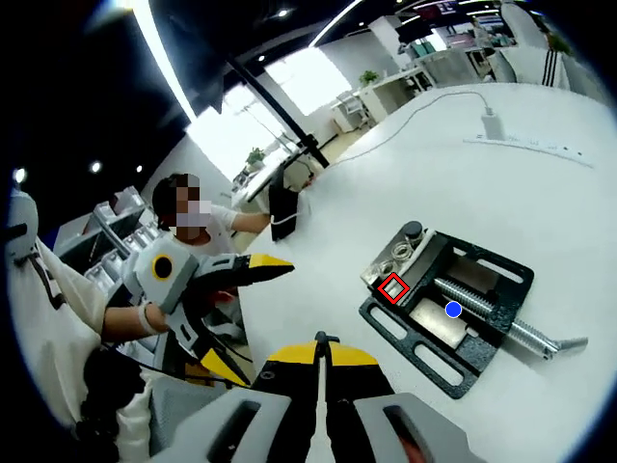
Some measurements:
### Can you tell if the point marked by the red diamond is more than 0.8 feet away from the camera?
No

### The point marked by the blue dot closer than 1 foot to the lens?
Yes

